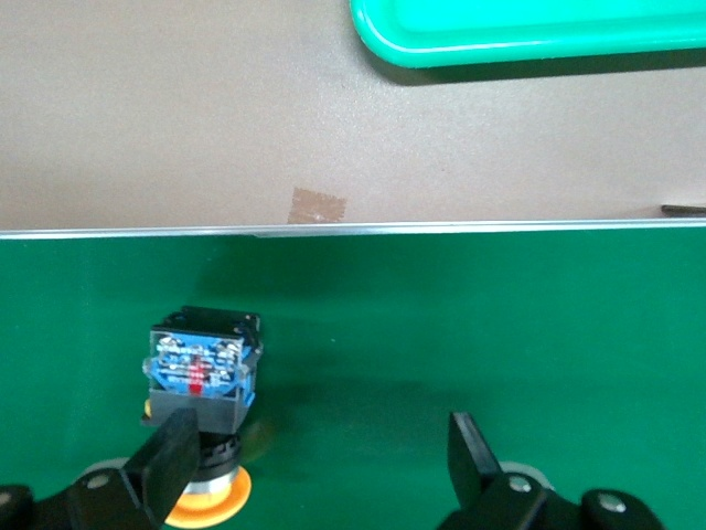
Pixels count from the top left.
The left/right gap between the gripper fingers and the green tray at <415, 33> measures 0.041 metres right.
Along the tool axis, the green tray at <415, 33> sits beyond the tool tip by 0.064 metres.
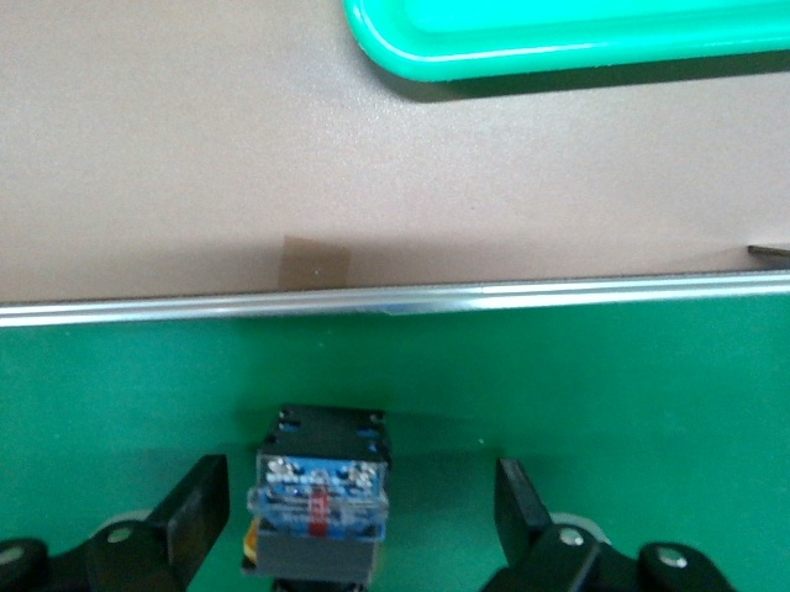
The left/right gap between the gripper fingers and the green tray at <424, 40> measures 0.021 metres right.
Along the tool axis, the green tray at <424, 40> sits beyond the tool tip by 0.028 metres.
